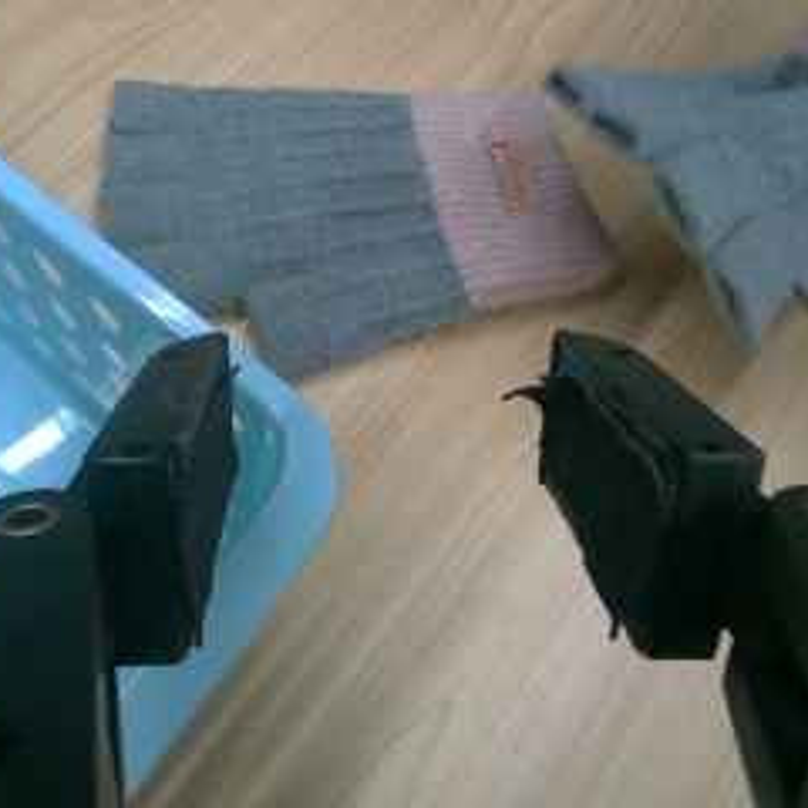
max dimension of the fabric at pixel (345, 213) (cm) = 15.9
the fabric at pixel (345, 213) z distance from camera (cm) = 22.6
